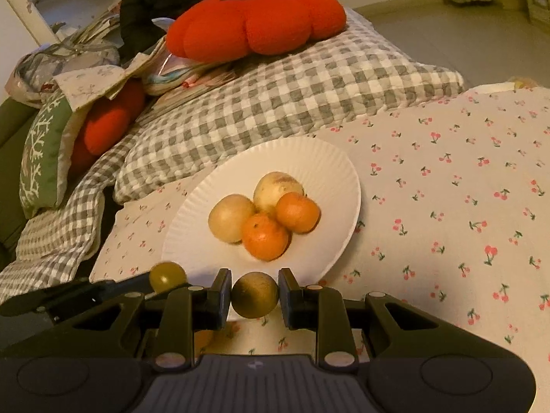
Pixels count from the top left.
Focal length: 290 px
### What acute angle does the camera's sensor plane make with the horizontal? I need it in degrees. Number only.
48

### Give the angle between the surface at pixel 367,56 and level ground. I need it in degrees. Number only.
15

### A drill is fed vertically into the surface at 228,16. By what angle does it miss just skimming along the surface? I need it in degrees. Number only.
60

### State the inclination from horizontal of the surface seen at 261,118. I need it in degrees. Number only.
46

